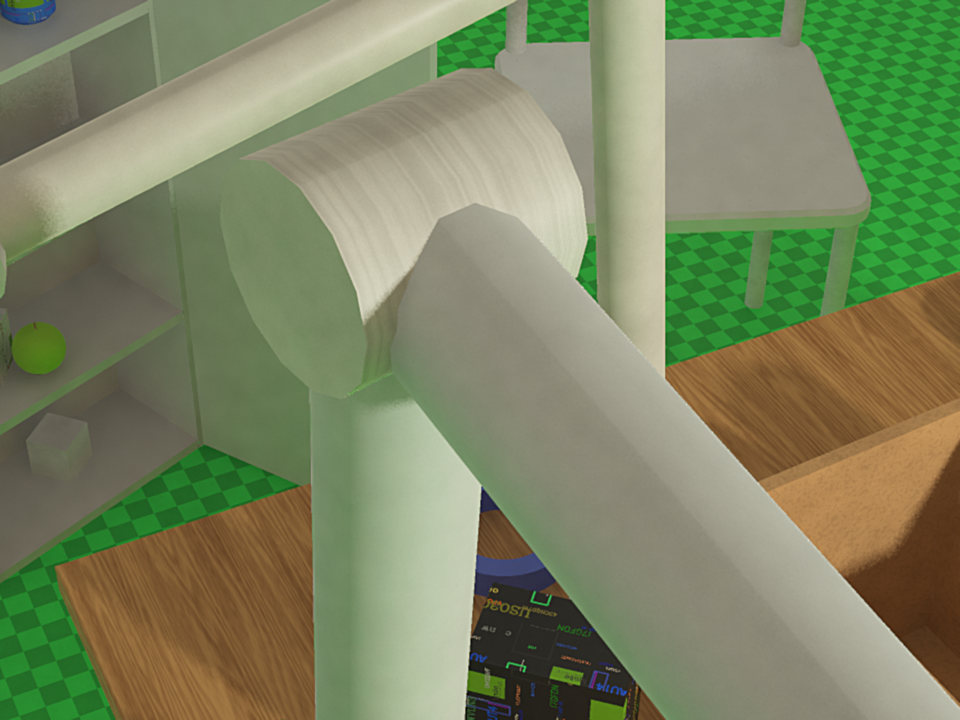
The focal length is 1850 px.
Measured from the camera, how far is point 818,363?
157.4 centimetres

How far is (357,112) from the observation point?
2.226 ft

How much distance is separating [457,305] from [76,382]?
1779mm

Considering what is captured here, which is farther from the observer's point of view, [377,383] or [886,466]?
[886,466]

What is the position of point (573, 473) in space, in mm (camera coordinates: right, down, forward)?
(30, 36, 589)

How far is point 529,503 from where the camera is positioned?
0.601 m

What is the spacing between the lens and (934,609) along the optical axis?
132.9 cm

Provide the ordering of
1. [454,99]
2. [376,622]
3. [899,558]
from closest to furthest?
[454,99] < [376,622] < [899,558]

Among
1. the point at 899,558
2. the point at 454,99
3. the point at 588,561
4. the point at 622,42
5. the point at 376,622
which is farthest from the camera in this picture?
the point at 899,558

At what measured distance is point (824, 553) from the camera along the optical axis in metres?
1.215

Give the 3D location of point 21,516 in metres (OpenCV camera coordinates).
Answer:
(-0.609, 0.208, 2.461)

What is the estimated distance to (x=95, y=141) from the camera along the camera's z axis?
88.0 centimetres

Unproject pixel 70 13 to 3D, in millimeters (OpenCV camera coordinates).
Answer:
(-467, -395, 2112)

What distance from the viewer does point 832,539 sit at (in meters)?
1.210

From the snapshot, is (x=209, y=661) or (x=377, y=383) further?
(x=209, y=661)

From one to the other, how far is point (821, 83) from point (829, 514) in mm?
1388

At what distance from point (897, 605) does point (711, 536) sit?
783 millimetres

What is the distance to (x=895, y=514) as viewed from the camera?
123.2 cm

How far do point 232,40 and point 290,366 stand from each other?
1480mm

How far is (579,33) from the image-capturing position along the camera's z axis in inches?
136.58

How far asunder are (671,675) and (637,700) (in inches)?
23.66

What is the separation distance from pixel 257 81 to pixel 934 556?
2.105ft
